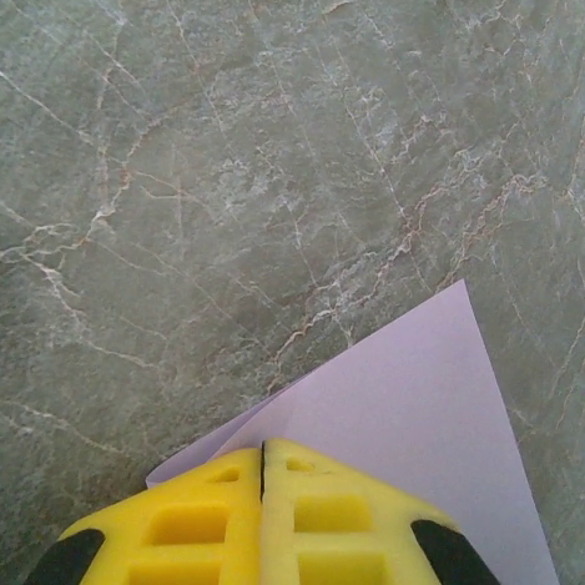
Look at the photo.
[INFO] the paper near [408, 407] horizontal side vs hand: right
[INFO] approach-axis distance from the gripper tips to the paper (inches): 1.0
